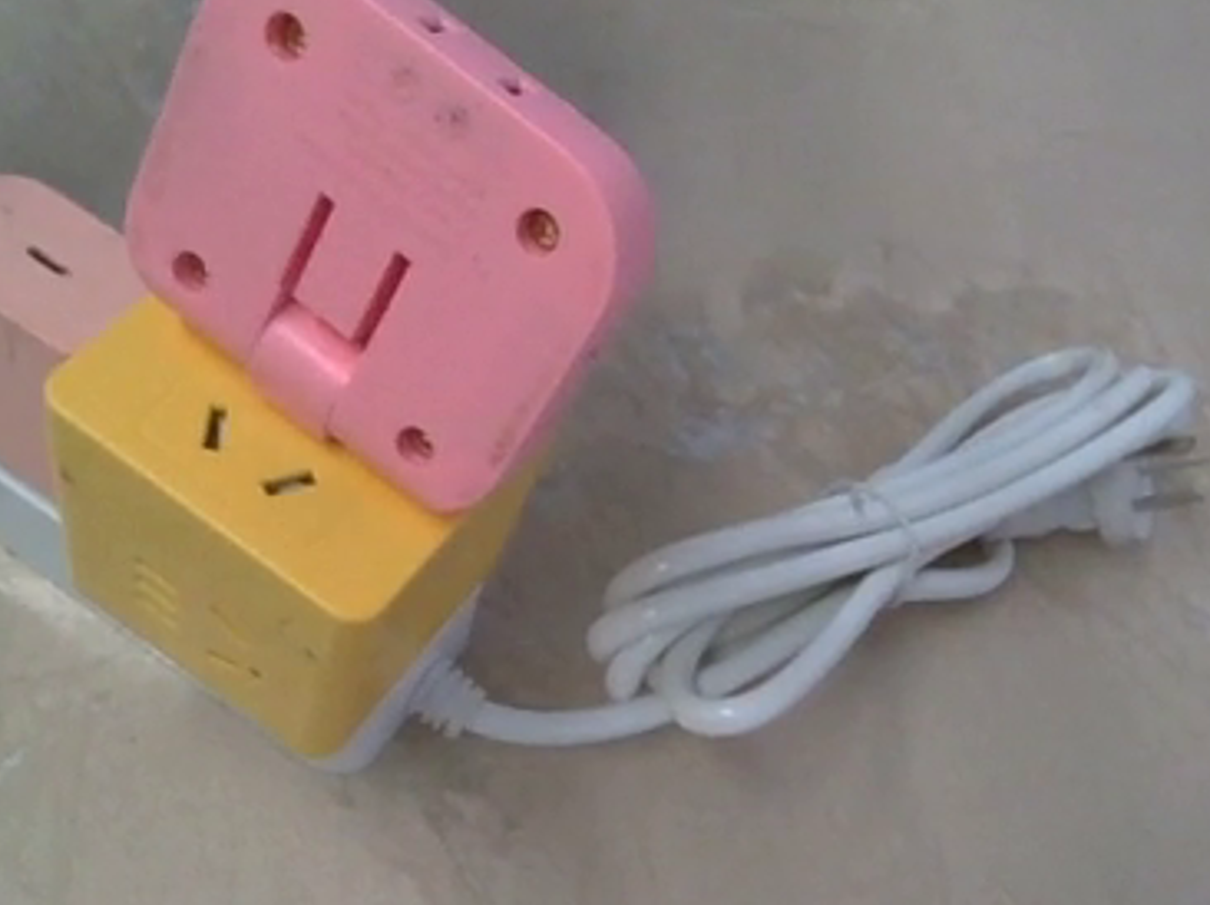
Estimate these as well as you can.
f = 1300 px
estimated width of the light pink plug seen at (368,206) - 2.6 in
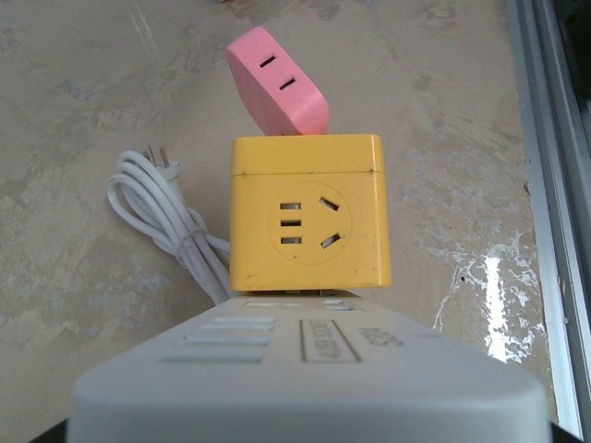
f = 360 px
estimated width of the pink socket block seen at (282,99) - 1.9 in
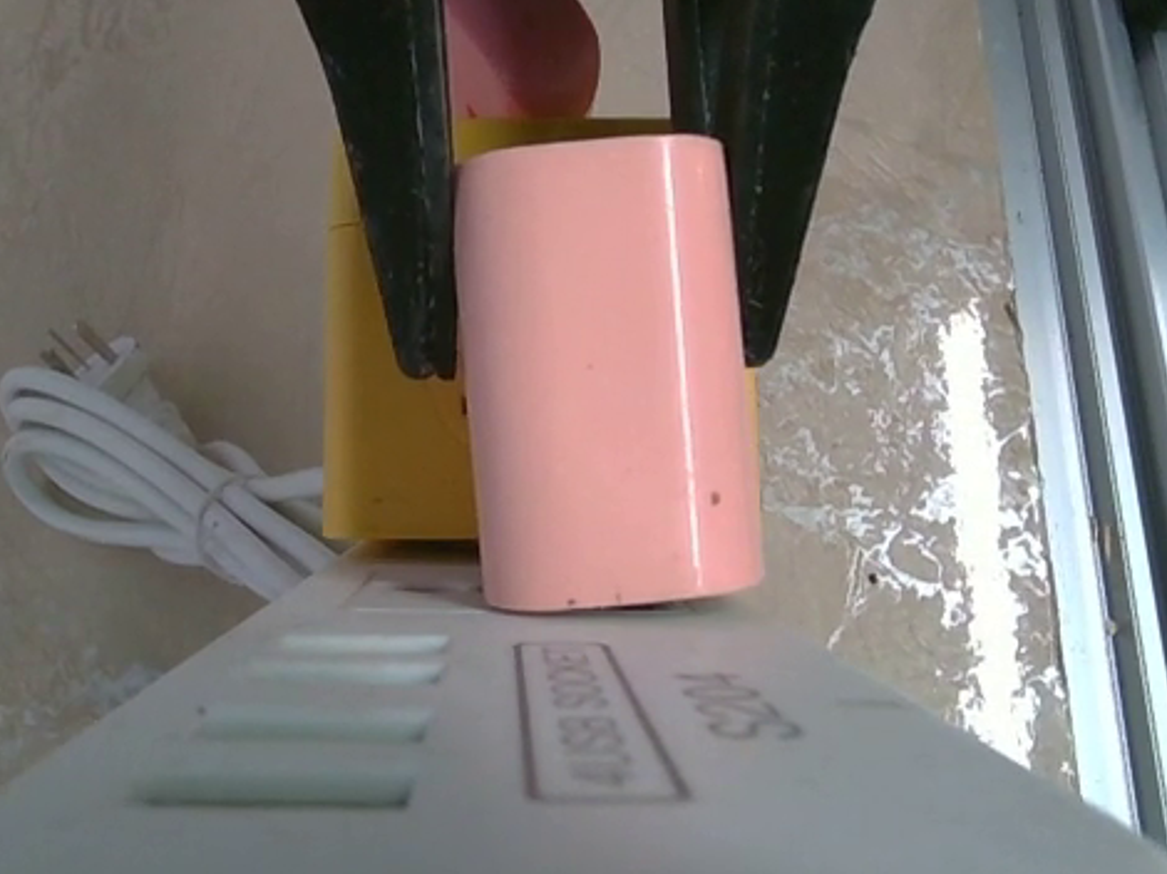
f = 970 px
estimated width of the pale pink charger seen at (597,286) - 1.0 in
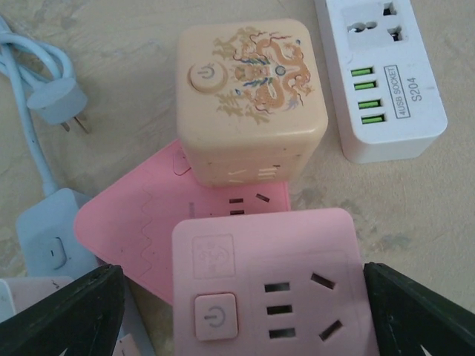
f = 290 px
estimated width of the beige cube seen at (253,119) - 2.1 in
